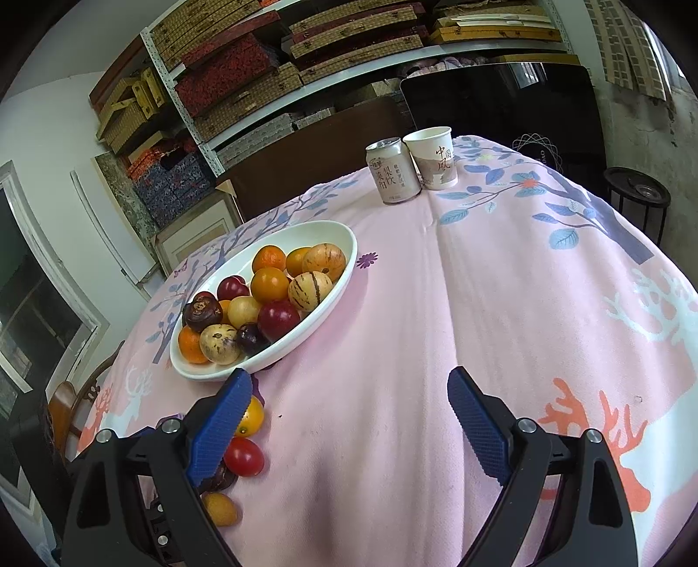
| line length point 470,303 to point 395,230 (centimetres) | 16.1 |
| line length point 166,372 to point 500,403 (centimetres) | 38.7 |
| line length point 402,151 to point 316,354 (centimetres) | 29.2 |
